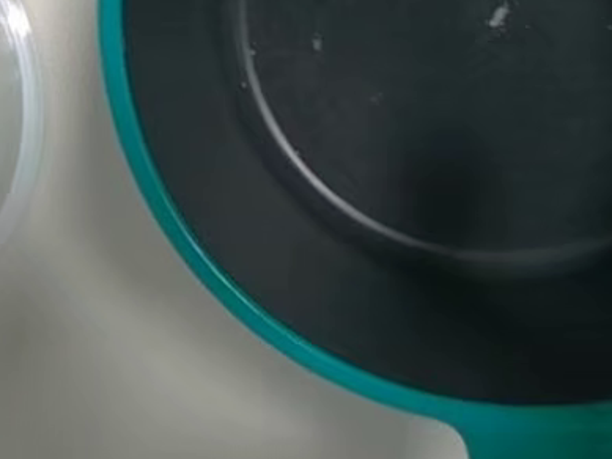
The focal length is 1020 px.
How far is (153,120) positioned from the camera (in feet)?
0.486

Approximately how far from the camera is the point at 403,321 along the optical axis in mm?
170

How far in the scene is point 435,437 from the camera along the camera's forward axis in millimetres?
218

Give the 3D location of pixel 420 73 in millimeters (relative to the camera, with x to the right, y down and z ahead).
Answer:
(22, -30, 195)

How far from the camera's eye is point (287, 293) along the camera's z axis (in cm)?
15.8

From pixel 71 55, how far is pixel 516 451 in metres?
0.122

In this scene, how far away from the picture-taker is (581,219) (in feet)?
0.646

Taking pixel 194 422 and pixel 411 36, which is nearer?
pixel 411 36

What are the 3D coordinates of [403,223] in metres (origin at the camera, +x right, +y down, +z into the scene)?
(0.018, -0.002, 0.202)

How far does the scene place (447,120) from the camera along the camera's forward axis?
197 mm

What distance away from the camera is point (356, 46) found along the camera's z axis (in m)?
0.196

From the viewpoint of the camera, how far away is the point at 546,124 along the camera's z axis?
0.638 ft

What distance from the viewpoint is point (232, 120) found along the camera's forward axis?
0.626ft

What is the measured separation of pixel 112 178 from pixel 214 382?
0.049 metres

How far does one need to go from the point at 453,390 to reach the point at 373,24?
7.8 cm

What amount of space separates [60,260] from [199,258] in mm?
88

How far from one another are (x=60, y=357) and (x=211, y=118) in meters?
0.079

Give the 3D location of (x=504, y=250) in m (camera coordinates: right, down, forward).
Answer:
(0.037, 0.004, 0.200)
